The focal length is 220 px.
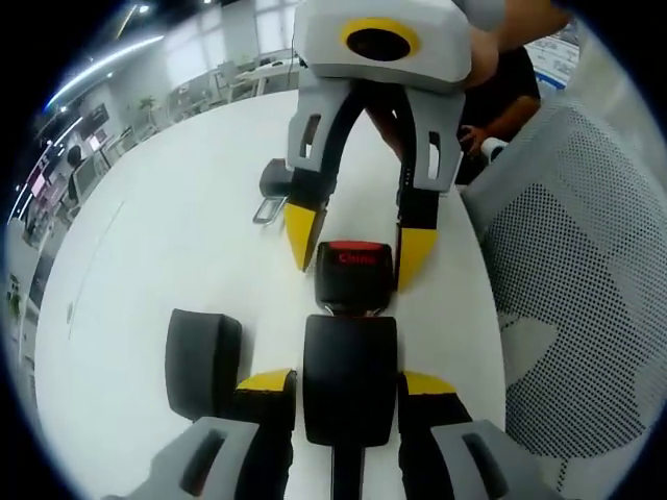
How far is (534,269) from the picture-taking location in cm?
13.9

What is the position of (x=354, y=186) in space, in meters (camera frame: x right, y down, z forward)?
(0.012, -0.080, 0.218)

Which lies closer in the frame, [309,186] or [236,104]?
[309,186]

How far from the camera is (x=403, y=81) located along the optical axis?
0.082m

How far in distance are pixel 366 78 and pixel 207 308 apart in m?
0.194

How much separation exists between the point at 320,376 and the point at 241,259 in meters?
0.120

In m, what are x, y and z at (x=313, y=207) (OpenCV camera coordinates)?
(-0.018, -0.035, 0.131)

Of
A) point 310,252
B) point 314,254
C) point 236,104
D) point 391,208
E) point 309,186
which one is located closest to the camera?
point 309,186

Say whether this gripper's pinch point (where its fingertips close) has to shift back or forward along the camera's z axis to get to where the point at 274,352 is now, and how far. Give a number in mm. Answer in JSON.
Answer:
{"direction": "forward", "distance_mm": 21}

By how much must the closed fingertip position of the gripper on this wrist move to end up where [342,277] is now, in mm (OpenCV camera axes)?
(-4, -51, 19)

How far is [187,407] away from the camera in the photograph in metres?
0.093

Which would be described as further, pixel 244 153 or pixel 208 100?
pixel 208 100

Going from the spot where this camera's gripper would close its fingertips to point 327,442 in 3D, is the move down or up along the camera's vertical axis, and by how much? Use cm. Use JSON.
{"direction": "down", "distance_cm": 3.4}

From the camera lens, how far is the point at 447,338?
13.9cm

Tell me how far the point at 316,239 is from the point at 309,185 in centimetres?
3.9

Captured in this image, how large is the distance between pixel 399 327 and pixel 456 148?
119mm

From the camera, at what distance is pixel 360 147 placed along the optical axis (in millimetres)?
263

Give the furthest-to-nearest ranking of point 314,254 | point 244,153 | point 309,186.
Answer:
point 244,153 → point 314,254 → point 309,186

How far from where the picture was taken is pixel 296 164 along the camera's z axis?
0.401 feet

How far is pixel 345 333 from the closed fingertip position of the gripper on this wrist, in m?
0.021

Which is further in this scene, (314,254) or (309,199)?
(314,254)

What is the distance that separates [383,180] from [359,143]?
0.091 meters

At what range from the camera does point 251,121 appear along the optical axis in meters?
0.354

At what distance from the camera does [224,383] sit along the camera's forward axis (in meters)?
0.110

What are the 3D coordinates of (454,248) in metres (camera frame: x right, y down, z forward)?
(0.098, -0.015, 0.178)

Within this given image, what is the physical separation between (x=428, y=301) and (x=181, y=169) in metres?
0.405

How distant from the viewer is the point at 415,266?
0.134 m
